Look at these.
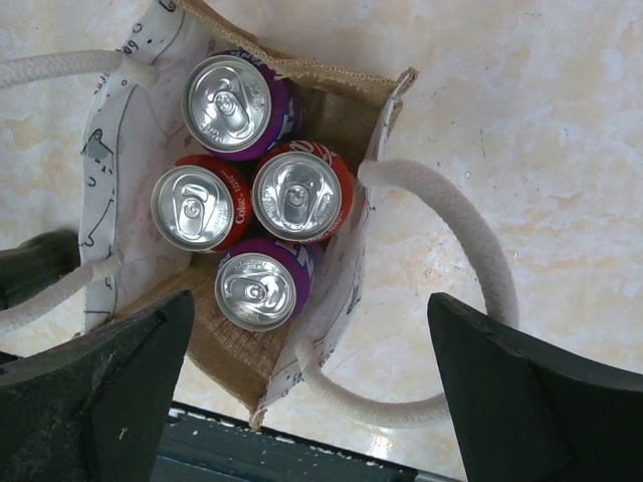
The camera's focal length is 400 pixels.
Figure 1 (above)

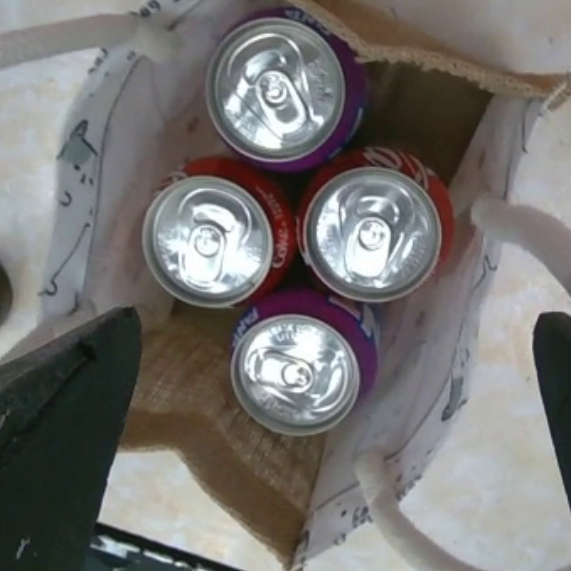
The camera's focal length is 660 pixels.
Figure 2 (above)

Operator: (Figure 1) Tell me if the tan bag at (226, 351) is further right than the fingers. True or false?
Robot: False.
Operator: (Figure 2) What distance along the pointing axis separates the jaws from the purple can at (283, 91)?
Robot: Approx. 12.1 centimetres.
